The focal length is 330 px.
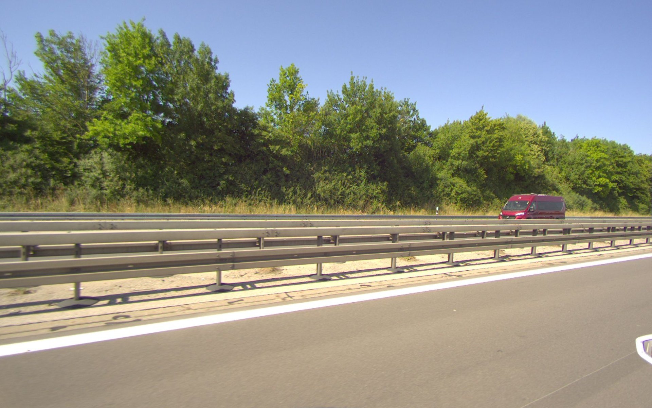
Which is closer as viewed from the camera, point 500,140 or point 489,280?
point 489,280

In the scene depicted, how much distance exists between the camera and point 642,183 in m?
66.4

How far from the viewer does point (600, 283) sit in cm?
674

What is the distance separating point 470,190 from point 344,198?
1641cm

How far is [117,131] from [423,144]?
28.7 meters

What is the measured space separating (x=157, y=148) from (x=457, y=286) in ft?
79.3

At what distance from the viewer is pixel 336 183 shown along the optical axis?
92.7ft

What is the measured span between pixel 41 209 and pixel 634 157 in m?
95.4

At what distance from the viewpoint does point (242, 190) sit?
80.4ft

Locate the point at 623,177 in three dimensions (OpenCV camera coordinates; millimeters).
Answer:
(54918, -5198, 62213)

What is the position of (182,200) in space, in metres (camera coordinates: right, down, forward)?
(-9.53, -0.35, 21.84)

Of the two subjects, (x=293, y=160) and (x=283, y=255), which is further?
(x=293, y=160)

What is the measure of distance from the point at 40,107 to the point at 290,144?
1624 centimetres

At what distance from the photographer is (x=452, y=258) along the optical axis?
9202mm

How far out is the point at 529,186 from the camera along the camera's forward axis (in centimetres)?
4580

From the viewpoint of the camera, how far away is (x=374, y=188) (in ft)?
98.5

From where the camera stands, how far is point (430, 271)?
771 centimetres

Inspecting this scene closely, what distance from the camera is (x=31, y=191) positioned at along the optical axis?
18.2 metres

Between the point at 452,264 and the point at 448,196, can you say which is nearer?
the point at 452,264

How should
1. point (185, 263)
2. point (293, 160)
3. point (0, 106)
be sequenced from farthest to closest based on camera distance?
point (293, 160)
point (0, 106)
point (185, 263)

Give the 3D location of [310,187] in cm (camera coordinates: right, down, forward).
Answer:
(-139, -144, 2654)

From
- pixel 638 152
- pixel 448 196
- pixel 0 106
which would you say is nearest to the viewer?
pixel 0 106

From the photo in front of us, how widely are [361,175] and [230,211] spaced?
13.1 meters
